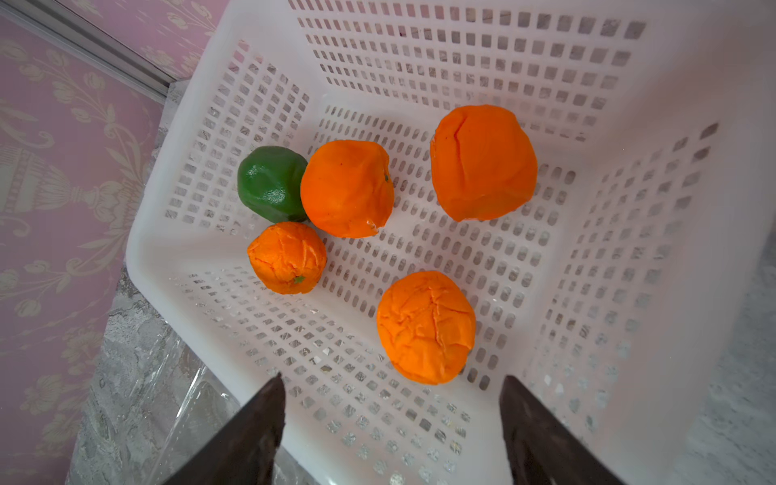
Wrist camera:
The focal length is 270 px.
The real width of the bright orange at <483, 159> is roughly 0.065m.
